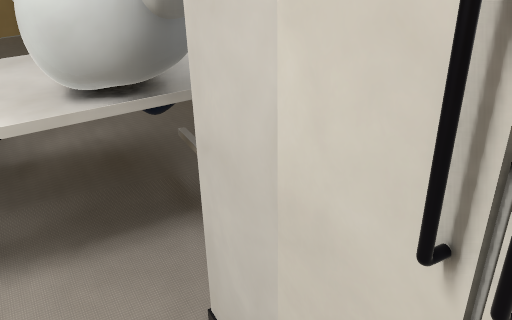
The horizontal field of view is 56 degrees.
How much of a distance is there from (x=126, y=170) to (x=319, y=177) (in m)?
2.071

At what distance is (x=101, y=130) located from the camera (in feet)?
10.397

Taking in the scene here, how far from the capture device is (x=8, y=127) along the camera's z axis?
1446mm

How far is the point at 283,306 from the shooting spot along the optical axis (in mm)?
1062

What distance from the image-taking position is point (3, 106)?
5.173ft

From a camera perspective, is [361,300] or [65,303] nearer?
[361,300]

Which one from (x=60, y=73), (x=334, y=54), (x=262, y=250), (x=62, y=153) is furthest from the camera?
(x=62, y=153)

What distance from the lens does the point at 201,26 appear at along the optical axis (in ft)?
3.678

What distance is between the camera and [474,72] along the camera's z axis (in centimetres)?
48.3

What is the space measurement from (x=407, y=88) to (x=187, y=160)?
228.6 centimetres

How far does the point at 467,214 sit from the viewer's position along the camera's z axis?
1.758 feet

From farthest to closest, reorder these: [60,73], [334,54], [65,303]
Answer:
1. [65,303]
2. [60,73]
3. [334,54]

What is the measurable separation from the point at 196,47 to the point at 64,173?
178.8 centimetres

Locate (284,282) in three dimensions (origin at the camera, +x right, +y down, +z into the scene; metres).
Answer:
(0.060, 0.258, 1.025)

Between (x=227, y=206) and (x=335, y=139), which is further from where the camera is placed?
(x=227, y=206)

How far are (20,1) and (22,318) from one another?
1.103 meters

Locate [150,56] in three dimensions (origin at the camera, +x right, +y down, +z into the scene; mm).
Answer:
(-327, -320, 1504)

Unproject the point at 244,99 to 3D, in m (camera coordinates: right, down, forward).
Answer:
(-0.024, -0.126, 1.012)

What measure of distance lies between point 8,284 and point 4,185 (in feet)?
2.753

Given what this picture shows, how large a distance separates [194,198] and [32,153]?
45.45 inches

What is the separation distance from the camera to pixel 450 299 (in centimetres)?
59.3

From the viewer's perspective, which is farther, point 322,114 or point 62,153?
point 62,153

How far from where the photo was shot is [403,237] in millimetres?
643
